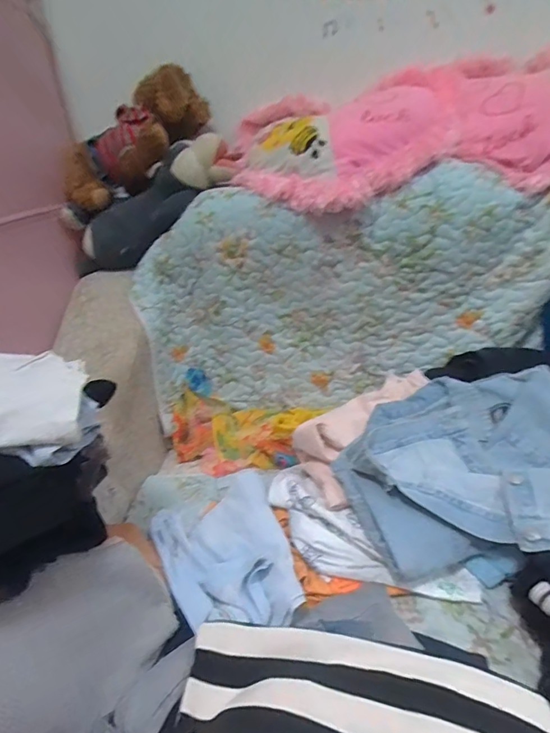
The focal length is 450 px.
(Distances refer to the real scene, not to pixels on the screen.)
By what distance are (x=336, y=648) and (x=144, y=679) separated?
0.749 ft

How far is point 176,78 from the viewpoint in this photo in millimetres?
857

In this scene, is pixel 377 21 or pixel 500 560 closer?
pixel 500 560

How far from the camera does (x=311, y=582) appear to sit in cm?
63.2

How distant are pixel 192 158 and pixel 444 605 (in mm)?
868

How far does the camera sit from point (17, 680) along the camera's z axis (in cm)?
43.6

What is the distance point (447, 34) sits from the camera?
838 mm

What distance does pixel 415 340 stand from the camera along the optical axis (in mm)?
901

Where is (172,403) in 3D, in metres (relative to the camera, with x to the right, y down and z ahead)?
(-0.224, 0.080, 0.975)

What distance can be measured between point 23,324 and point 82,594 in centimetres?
61.6

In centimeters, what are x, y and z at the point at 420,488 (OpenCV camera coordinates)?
(20.5, 17.3, 63.0)

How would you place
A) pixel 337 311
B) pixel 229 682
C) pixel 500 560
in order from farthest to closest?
pixel 337 311, pixel 500 560, pixel 229 682

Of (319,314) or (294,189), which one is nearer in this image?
(294,189)

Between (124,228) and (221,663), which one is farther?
(124,228)

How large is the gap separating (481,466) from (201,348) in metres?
0.603

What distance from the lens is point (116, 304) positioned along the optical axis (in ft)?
3.128

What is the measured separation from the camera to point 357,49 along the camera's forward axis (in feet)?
2.970

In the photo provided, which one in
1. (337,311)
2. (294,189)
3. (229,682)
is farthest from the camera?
(337,311)

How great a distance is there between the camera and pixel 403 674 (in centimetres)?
46.6

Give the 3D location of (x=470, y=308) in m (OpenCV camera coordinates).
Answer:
(0.379, -0.111, 0.863)

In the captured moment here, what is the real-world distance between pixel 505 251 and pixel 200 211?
578 millimetres

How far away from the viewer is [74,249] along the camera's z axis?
1023 millimetres

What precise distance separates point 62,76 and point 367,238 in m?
0.801
